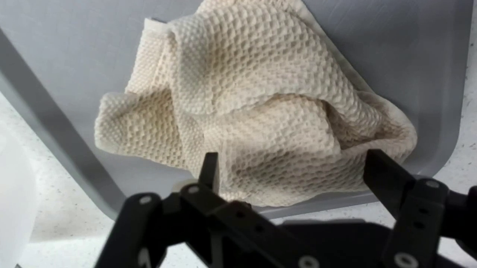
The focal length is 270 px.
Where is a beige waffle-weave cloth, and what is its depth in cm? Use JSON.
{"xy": [268, 74], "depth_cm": 15.9}
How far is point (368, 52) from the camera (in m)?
0.18
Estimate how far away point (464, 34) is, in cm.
15.8
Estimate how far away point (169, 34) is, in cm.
15.5
